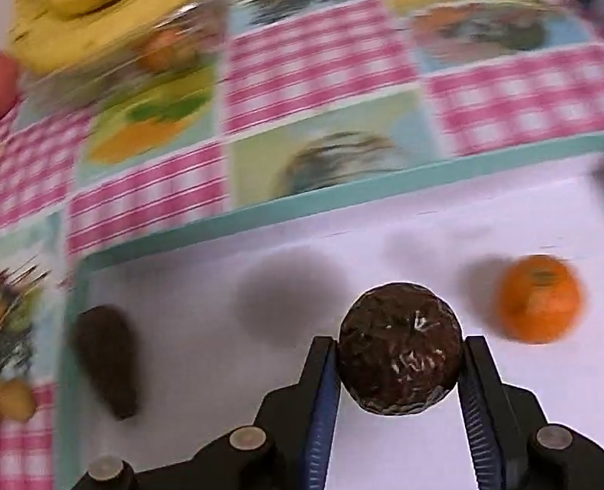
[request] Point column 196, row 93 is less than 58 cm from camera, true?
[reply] yes
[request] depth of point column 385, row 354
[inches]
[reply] approx. 4.1 in
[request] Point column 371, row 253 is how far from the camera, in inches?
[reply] approx. 8.8 in
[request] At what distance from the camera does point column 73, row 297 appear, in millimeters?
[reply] approx. 234 mm
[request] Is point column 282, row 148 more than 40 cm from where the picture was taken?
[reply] no
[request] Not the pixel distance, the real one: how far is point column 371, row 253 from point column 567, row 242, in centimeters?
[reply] approx. 9.5 cm
